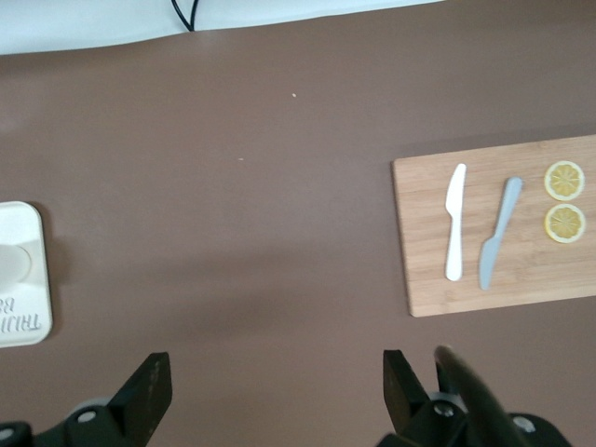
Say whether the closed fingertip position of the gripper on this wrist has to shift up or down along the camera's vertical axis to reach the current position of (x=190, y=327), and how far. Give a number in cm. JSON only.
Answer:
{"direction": "down", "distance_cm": 9.8}

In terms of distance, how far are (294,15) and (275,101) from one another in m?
0.14

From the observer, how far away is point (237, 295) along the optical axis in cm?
55.3

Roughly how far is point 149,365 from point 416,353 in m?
0.50

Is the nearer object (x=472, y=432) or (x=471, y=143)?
(x=472, y=432)

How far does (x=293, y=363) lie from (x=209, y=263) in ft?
0.66

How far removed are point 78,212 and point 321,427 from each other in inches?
19.79

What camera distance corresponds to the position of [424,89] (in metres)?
0.55

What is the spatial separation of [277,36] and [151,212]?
1.087 ft

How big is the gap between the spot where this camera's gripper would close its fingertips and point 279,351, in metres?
0.41

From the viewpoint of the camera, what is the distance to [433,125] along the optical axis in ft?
1.79

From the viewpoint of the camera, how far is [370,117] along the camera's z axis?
0.55m

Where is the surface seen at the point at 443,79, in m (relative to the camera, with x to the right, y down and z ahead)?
(0.218, -0.221, 0.544)

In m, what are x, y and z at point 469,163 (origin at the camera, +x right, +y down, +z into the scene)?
(0.254, -0.092, 0.537)

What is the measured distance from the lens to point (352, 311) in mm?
550

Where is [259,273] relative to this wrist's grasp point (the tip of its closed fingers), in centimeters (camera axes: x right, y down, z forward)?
(-5.2, 1.4, 38.8)

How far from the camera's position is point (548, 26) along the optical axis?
54.1cm

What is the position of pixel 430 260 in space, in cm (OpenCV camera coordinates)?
(19.6, 5.3, 53.9)

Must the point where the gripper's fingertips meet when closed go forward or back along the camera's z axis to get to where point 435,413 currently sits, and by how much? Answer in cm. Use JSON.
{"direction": "back", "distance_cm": 6.2}

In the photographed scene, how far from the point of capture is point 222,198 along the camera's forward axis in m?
0.55

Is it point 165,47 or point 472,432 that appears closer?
point 472,432

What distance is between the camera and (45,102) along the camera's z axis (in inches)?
21.75

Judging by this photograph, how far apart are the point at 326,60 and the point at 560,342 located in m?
0.56

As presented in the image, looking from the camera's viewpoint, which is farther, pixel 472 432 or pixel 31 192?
pixel 31 192

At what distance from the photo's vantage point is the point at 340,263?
550mm
